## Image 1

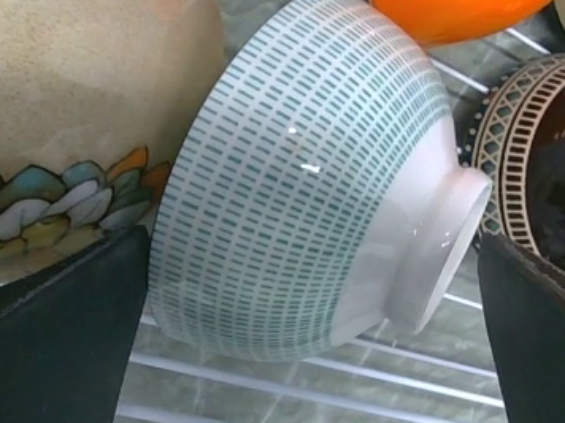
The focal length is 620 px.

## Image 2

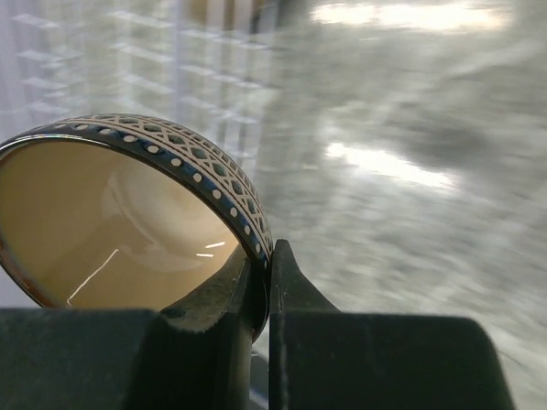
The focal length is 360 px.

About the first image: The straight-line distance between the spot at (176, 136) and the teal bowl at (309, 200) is 3.5 centimeters.
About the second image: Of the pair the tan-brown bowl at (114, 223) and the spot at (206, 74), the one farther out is the spot at (206, 74).
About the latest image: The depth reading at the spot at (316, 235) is 32.2 centimeters.
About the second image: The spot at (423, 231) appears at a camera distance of 25.6 centimeters.
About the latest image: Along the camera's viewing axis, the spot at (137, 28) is 39.5 centimeters out.
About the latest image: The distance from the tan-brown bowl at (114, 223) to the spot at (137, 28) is 31.0 centimeters.
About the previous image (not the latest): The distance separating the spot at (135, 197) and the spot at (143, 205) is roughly 0.5 centimeters.
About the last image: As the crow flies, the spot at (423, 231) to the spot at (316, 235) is 9.6 centimeters.
